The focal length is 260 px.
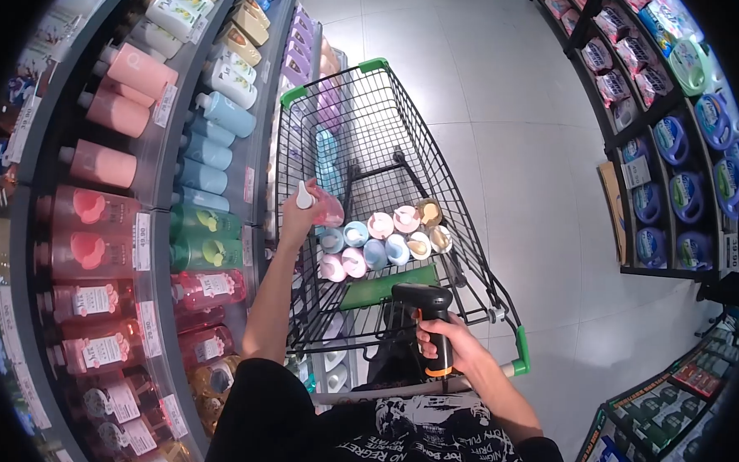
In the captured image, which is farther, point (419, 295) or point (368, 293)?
point (368, 293)

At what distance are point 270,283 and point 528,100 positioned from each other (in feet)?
5.337

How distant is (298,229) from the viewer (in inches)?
18.05

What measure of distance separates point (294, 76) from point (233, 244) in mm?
750

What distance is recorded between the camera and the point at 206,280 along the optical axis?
498mm

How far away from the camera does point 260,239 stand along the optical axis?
0.659 metres

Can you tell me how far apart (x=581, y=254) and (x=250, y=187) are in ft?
5.270

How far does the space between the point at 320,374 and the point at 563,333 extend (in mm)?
1298

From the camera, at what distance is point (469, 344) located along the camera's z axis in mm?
327

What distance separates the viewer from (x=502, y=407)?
285 millimetres

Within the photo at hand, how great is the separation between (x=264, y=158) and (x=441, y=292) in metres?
0.604

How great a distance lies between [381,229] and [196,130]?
0.604 m

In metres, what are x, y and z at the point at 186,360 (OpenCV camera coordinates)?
(-0.466, 0.324, 0.459)

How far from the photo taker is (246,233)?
0.614 m

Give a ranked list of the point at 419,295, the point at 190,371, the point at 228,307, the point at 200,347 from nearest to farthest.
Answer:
the point at 419,295
the point at 190,371
the point at 200,347
the point at 228,307

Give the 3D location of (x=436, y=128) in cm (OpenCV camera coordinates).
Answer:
(39.5, -60.7, 139.0)

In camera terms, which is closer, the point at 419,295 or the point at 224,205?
the point at 419,295

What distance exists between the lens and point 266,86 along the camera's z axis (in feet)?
2.256

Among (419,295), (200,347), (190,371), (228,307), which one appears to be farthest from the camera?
(228,307)

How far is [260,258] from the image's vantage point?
0.659m

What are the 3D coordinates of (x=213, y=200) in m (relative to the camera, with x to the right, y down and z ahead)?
(-0.434, -0.088, 0.613)

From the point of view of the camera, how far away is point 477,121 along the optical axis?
4.161 ft
